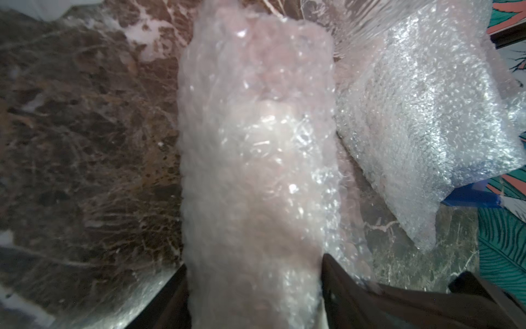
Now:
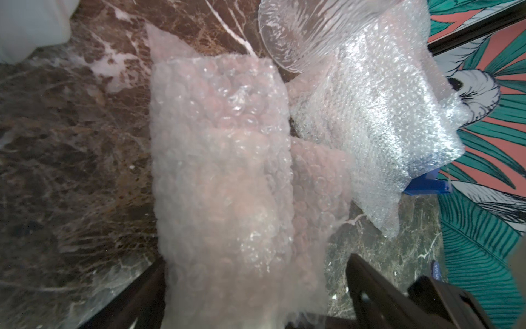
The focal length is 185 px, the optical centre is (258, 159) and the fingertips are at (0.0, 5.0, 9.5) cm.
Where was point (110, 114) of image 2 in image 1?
[141, 85]
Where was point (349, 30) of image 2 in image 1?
[412, 5]
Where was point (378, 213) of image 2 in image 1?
[412, 222]
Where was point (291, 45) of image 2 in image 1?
[335, 25]
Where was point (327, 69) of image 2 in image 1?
[373, 54]
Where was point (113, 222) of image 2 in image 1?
[139, 201]
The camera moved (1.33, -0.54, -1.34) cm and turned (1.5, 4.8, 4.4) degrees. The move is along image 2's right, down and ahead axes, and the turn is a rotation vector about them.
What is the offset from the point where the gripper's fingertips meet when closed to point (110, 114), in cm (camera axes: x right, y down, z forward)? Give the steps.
Match in image 1: (141, 85)
Lens distortion: small, but non-square pixels can throw off triangulation
Depth ≈ 11.3 cm
Right of the camera ≈ -9.1 cm
Down from the camera ≈ -2.6 cm
From the fingertips = (right, down, depth) - fingertips = (-9.1, -2.6, 11.3) - (0.0, 5.0, 9.5) = (-9.1, -7.6, 1.8) cm
Between the fingers? no
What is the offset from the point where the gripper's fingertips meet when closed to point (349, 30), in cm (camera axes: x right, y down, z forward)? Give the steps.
Match in image 1: (412, 5)
Lens distortion: small
Without the rotation = (412, 5) rotated by (-1.5, -4.8, -4.4) degrees = (374, 12)
Disparity in x = 374 - 349 = 25 px
Pixels from centre = 374 - 258 = 116 px
Depth = (focal length * move right - pixels from centre * move ahead) / disparity = (185 * 1.33 - 116 * (-1.34)) / 25 = (246.05 - (-155.44)) / 25 = 401.49 / 25 = 16.1 cm
Right of the camera ≈ 8.1 cm
Down from the camera ≈ -10.6 cm
From the fingertips = (right, down, depth) - fingertips = (8.1, -10.6, 16.1) - (0.0, 5.0, 9.5) = (8.1, -15.6, 6.6) cm
Between the fingers? no
